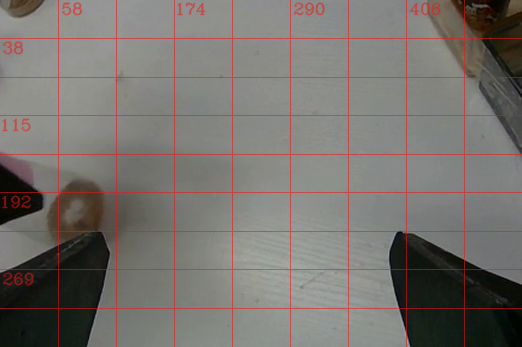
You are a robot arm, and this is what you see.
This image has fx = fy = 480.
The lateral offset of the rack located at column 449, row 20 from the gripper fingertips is 146 millimeters right.
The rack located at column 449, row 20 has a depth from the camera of 343 millimeters.
